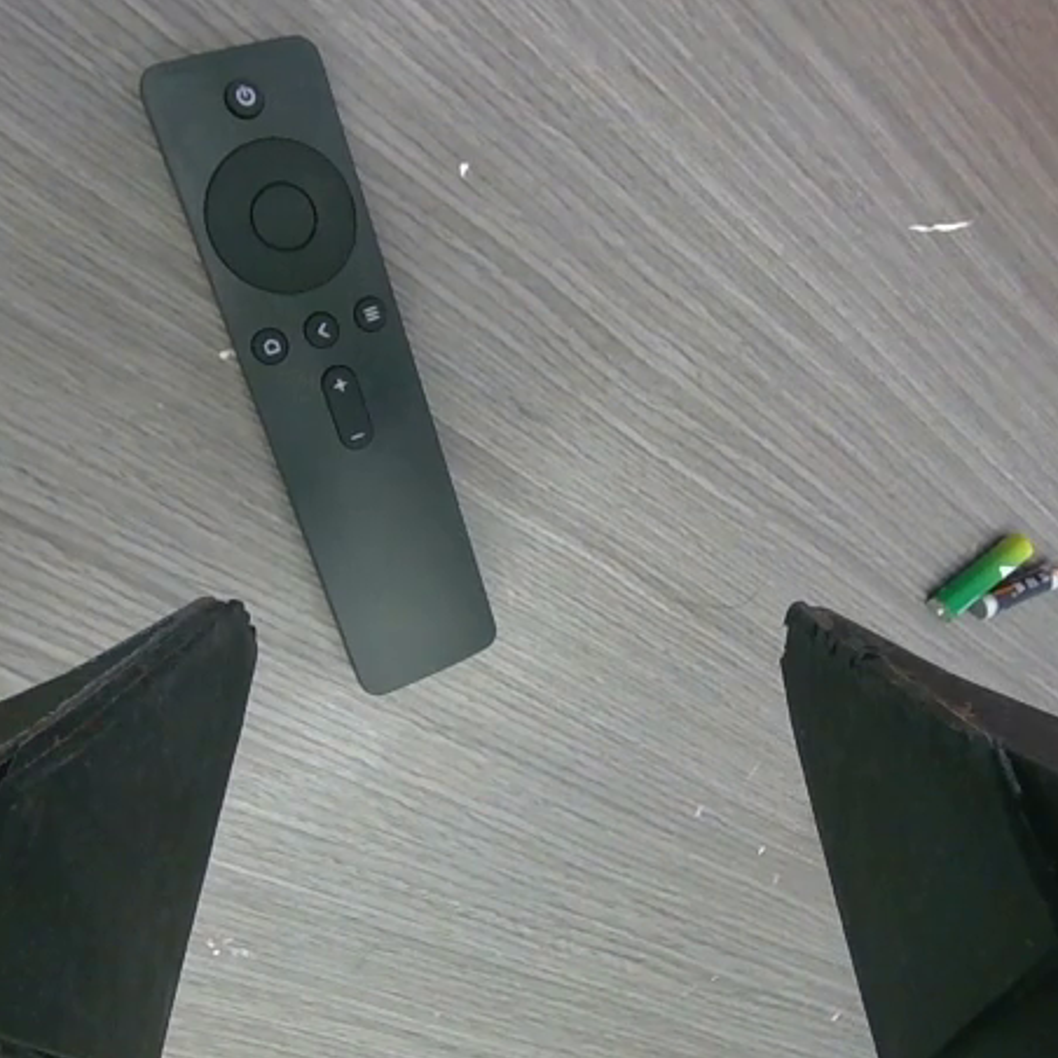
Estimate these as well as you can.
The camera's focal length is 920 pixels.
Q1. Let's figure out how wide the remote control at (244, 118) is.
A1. 37 mm

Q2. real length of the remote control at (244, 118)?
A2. 147 mm

